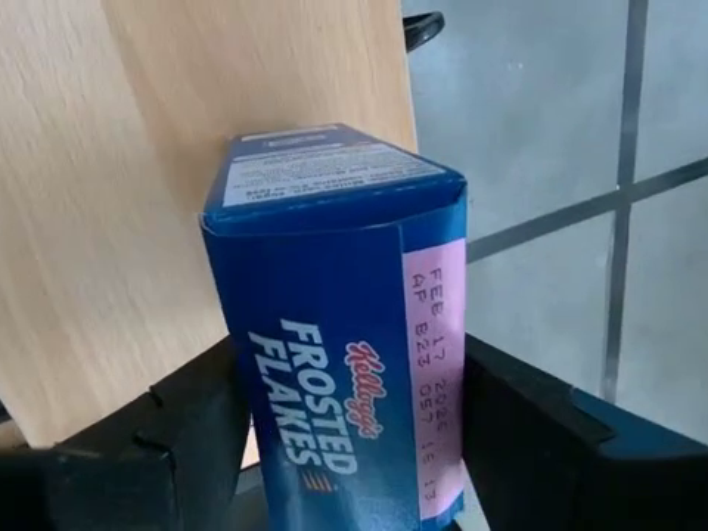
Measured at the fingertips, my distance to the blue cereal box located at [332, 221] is 0.046 meters.
